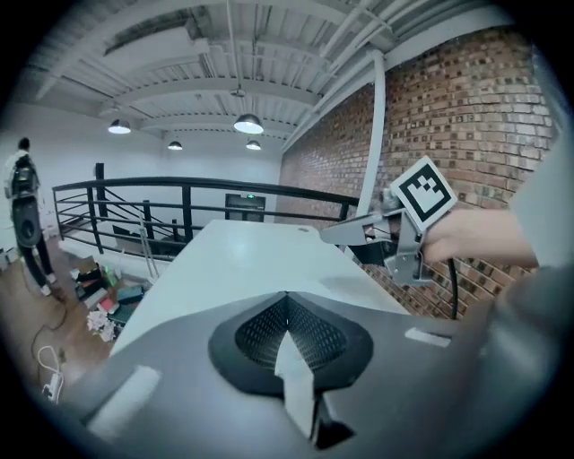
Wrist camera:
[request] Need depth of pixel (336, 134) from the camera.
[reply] 170.2 centimetres
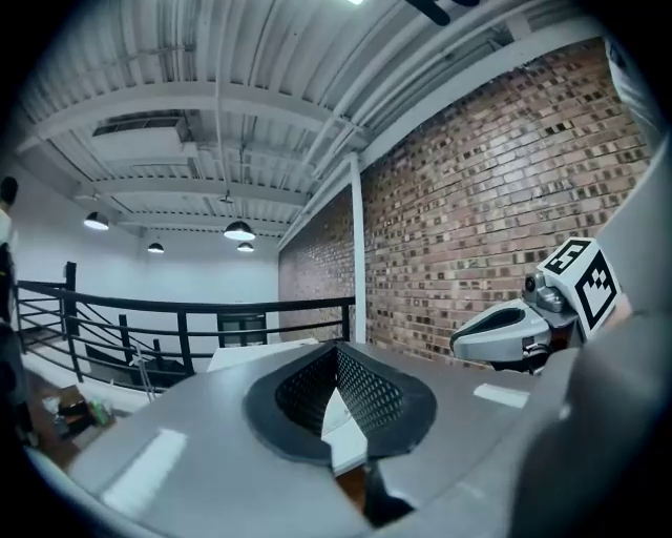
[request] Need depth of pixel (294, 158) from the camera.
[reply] 192.1 centimetres
